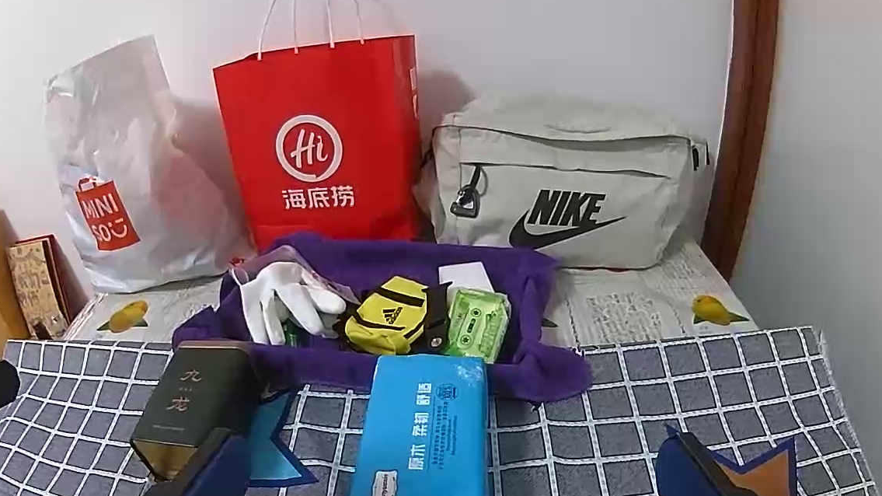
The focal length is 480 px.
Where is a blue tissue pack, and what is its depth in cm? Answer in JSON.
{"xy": [420, 480], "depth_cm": 28.8}
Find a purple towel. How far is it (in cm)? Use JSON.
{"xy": [536, 372], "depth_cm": 40.5}
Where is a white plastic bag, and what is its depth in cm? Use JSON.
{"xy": [148, 218], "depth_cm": 49.3}
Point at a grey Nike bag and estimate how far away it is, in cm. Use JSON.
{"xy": [583, 182], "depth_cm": 54.6}
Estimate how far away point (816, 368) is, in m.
0.394
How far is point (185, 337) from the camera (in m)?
0.416
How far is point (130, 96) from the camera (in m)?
0.424
